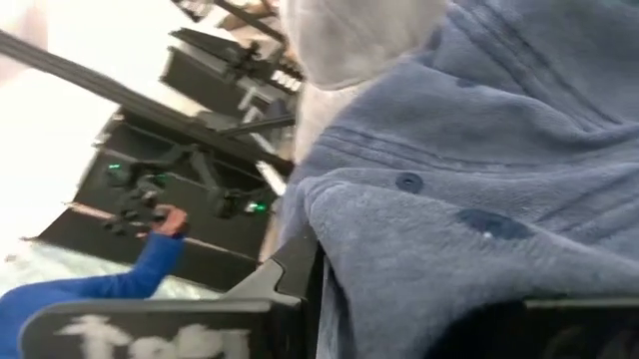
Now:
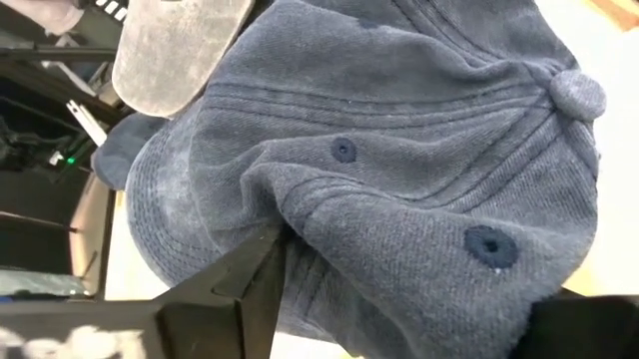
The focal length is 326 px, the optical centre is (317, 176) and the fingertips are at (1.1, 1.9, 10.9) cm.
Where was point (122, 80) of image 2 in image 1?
[299, 138]
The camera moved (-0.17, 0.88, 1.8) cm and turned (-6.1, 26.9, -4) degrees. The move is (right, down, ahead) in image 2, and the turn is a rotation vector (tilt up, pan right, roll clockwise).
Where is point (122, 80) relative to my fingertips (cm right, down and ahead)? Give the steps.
In image 1: (299, 138)
Lens distortion: small
Corrected for the turn = (299, 138) rotated by (6.1, -26.9, 4) degrees = (131, 85)
Parallax in x = 131 - 122 = 9 px, too small to triangulate
Depth ~ 22.6 cm
Right of the camera ~ -13.7 cm
Down from the camera ~ -6.8 cm
From the fingertips = (right, down, depth) - fingertips = (-13.7, -6.8, 22.6) - (1.1, 1.9, 10.9) = (-14.8, -8.7, 11.7) cm
Would the fingertips close on that exact spot? no
